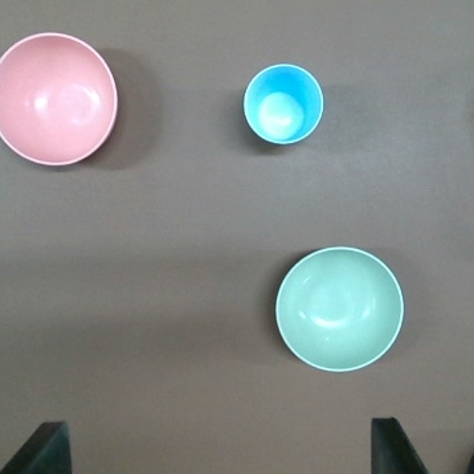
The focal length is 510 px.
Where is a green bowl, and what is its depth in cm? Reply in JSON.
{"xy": [339, 299], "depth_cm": 59.1}
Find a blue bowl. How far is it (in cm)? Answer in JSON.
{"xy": [284, 98], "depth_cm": 57.2}
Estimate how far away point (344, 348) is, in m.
0.581
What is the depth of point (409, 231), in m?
0.589
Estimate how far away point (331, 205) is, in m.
0.588
